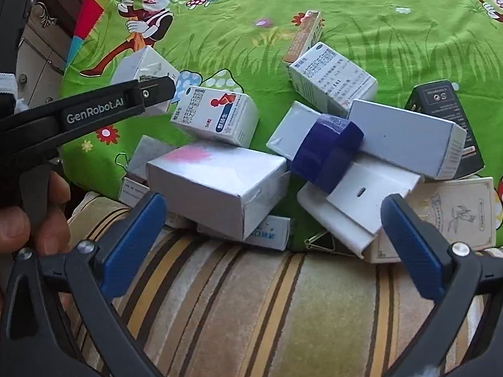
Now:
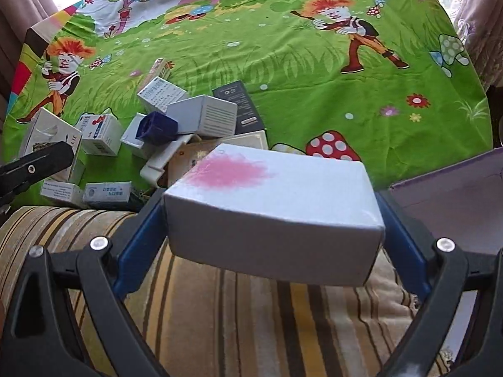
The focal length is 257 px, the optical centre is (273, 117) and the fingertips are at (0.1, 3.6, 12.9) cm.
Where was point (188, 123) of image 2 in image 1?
[412, 155]
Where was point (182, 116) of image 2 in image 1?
[396, 136]
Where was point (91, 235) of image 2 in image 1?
[238, 309]
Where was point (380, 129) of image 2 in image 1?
out of view
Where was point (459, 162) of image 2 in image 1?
out of view
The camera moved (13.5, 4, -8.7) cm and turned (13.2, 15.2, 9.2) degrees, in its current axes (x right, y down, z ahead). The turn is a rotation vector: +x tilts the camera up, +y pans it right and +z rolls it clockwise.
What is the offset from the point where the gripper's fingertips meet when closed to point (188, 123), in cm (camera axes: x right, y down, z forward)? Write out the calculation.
In image 1: (412, 155)
Lens distortion: too large to triangulate
Estimated depth ≈ 23.8 cm
Right of the camera ≈ -8.2 cm
Down from the camera ≈ 0.6 cm
From the fingertips = (right, down, depth) - fingertips = (-8.2, 0.6, 23.8) - (0.1, 3.6, 12.9) = (-8.3, -3.0, 10.9) cm
Between the fingers? no
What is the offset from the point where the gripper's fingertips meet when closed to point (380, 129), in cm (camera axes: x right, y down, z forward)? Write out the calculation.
In image 1: out of view, so can't triangulate
Estimated depth ≈ 29.3 cm
Right of the camera ≈ 13.0 cm
Down from the camera ≈ 1.5 cm
From the fingertips = (right, down, depth) - fingertips = (13.0, 1.5, 29.3) - (0.1, 3.6, 12.9) = (12.9, -2.1, 16.4) cm
Between the fingers? no
